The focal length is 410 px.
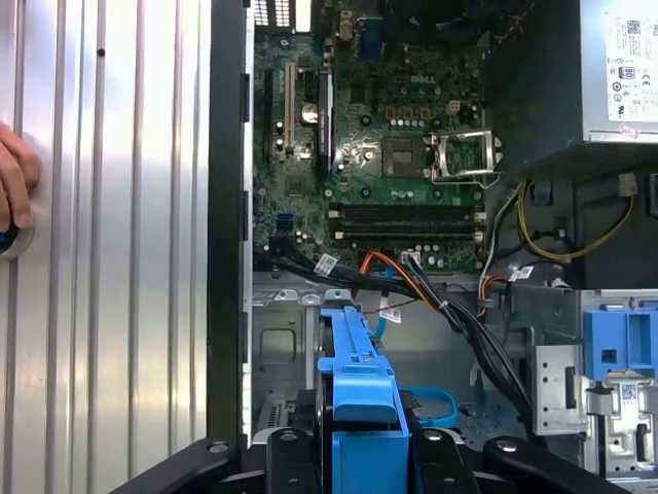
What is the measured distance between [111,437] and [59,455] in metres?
0.05

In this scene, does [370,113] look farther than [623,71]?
Yes

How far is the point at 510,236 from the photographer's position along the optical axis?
0.44 m

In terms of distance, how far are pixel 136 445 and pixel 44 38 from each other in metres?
0.43

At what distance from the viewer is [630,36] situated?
293 millimetres

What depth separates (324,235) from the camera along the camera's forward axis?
0.41 m

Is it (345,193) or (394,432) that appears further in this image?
(345,193)

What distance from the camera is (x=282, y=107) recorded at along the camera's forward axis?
0.41 meters

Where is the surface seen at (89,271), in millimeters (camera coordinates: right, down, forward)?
(-241, 18, 411)

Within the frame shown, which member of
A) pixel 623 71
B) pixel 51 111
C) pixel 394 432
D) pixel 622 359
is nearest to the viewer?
pixel 394 432

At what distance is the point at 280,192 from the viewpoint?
1.346 feet

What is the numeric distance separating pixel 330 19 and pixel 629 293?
1.125ft

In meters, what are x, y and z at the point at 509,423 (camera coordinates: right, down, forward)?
(0.172, 0.161, 0.381)

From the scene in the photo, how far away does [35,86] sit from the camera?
0.42 m

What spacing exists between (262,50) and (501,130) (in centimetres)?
25.4

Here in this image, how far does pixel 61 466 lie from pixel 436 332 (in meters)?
0.40

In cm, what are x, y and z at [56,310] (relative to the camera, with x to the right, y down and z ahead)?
(-27.4, 5.8, 40.7)

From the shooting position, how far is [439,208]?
1.366 feet

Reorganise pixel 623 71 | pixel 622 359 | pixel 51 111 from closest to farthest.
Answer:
1. pixel 622 359
2. pixel 623 71
3. pixel 51 111

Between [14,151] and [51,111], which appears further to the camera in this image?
[51,111]

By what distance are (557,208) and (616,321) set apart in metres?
0.21

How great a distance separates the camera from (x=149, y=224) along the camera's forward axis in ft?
1.37

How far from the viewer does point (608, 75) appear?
29.0 cm
